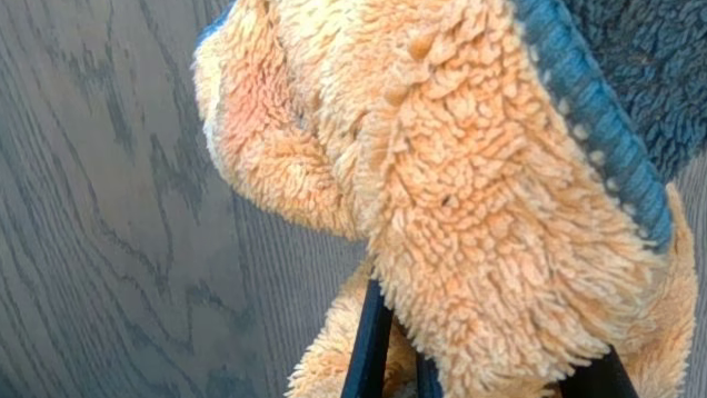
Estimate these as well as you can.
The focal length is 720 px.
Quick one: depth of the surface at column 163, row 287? It's about 47.1 centimeters away.
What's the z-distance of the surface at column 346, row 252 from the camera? I'd estimate 45.5 centimeters.
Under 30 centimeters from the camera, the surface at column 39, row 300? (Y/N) N
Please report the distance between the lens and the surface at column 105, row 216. I'd say 45.5 centimeters.
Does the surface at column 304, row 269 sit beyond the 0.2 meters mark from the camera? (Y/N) Y
